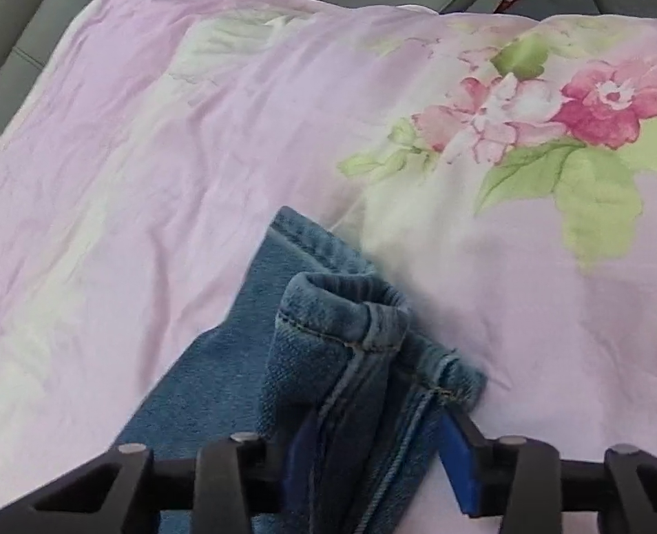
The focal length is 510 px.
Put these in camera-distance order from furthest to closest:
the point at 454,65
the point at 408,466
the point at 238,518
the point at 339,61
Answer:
the point at 339,61
the point at 454,65
the point at 408,466
the point at 238,518

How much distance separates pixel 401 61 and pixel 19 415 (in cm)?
54.9

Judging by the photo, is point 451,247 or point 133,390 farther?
point 133,390

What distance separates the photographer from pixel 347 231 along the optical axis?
0.874 ft

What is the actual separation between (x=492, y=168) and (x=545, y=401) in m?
0.106

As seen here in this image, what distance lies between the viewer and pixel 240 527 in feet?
0.214

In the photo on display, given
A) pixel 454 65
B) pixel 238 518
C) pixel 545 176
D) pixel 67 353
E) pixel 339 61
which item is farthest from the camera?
pixel 67 353

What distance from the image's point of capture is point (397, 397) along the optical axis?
0.149 metres

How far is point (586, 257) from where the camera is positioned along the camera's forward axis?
0.161m

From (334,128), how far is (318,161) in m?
0.022

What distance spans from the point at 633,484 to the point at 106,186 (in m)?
0.616

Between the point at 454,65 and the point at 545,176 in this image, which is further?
the point at 454,65

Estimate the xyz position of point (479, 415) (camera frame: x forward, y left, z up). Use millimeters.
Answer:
(156, -48, -48)

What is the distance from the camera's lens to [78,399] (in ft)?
1.352

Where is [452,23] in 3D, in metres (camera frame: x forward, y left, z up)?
(0.329, -0.084, 0.173)

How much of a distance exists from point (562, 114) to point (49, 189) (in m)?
0.731

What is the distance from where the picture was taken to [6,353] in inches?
24.49

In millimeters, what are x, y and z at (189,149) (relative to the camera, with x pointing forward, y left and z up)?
(443, 126, 104)

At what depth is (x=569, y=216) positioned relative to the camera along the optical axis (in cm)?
17.3

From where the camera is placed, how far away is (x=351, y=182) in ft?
0.913

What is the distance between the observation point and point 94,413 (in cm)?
38.0

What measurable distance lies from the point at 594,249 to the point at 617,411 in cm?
5.6

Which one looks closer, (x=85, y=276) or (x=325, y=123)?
(x=325, y=123)
